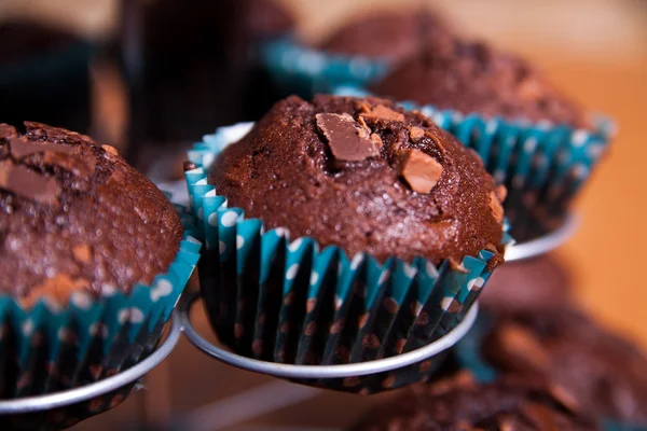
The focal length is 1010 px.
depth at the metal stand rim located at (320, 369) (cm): 21.9
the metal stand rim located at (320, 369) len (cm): 5.9
